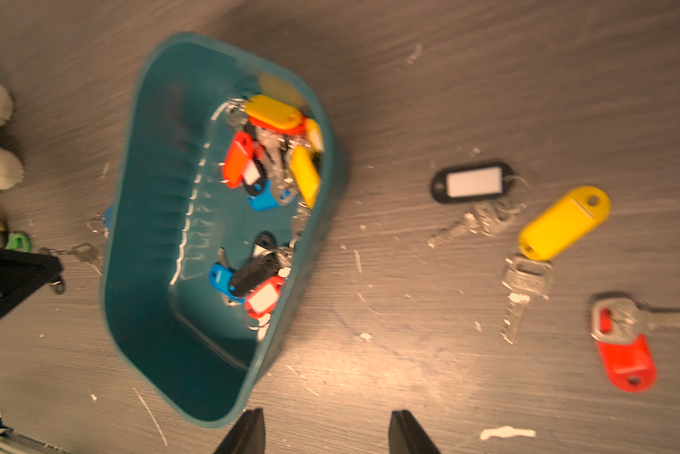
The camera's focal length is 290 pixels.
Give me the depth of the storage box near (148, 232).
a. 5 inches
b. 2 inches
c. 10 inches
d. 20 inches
c. 10 inches
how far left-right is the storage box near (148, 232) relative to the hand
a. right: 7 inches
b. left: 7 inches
b. left: 7 inches
